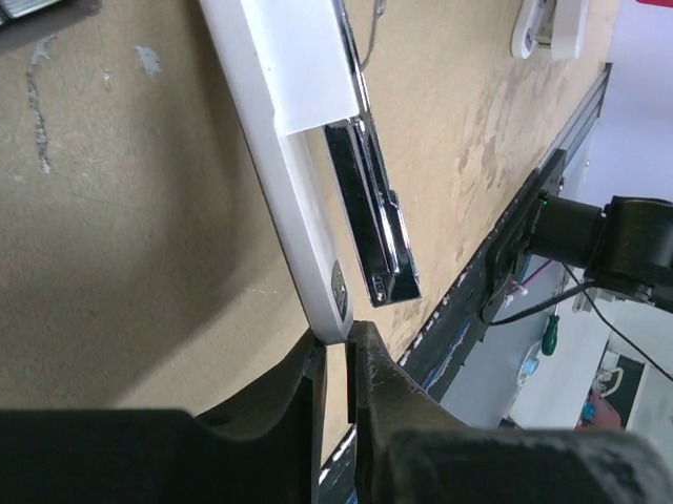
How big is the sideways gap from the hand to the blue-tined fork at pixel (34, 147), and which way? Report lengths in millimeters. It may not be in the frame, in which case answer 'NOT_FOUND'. NOT_FOUND
